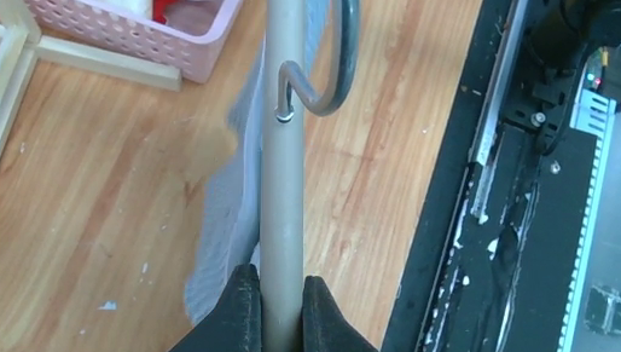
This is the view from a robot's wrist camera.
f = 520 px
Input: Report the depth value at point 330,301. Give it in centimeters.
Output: 11.7 cm
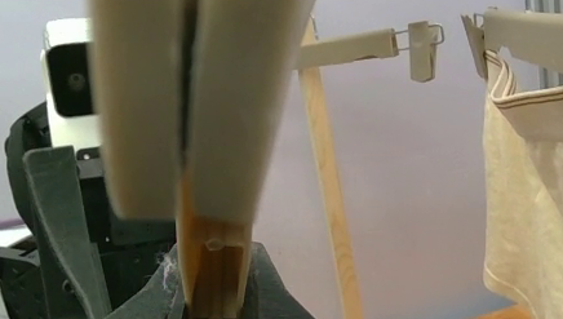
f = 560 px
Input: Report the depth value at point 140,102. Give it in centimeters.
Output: 6.9 cm
